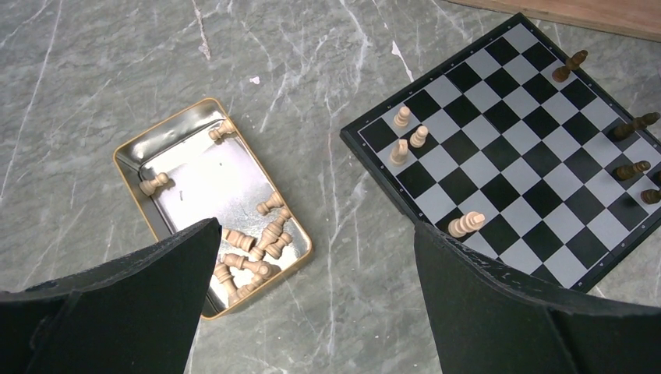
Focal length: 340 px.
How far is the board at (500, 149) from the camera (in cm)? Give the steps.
True size ≈ 27.9 cm
Edge pixels: (423, 76), (619, 260)
Size in the image = sqrt((619 - 423)^2 + (260 - 76)^2) = 269 px
Distance from the camera = focal length * true size / size in the image = 340 * 27.9 / 269 = 35.3 cm
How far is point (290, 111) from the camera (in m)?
0.393
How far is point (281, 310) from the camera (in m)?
0.333
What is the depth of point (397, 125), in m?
0.368
